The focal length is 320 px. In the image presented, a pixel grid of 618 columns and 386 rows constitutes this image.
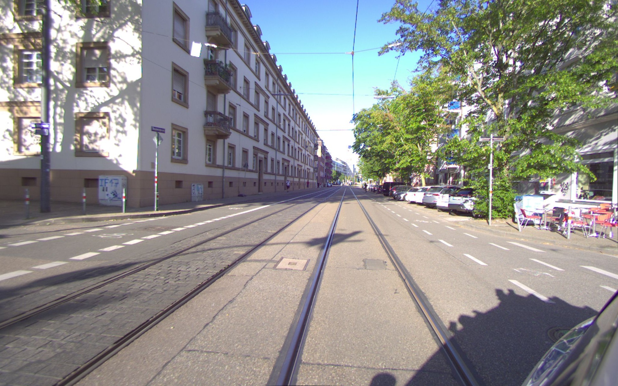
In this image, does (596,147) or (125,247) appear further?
(596,147)

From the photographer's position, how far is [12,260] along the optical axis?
5584mm

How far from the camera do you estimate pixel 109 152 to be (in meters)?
15.0

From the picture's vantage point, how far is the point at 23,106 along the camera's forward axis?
1558 centimetres

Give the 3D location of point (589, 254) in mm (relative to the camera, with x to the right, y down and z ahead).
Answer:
(6655, 1464, 7462)

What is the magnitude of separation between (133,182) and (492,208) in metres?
16.2

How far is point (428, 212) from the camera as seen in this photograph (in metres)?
18.0

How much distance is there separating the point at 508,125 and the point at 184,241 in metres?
12.2

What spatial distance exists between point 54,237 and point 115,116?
8902 mm

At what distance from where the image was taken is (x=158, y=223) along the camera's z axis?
10.6 m

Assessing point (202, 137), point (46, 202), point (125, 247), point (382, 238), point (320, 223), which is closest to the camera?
point (125, 247)

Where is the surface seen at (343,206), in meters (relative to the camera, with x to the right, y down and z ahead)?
(2.39, 1.03, 19.76)

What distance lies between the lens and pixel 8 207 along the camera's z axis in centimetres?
1210

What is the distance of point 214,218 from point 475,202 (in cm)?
1107

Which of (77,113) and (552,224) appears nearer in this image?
(552,224)

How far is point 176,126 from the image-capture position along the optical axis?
58.6 feet

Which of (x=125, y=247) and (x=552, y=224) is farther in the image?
(x=552, y=224)

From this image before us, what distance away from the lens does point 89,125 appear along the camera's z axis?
50.4ft

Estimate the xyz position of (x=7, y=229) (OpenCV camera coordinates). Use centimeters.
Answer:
(-815, 105, 874)

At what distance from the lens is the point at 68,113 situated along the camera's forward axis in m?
15.3

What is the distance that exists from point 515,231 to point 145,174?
50.6 feet

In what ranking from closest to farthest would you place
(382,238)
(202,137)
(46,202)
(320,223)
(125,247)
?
(125,247)
(382,238)
(320,223)
(46,202)
(202,137)

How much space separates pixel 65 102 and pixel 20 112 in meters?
2.53
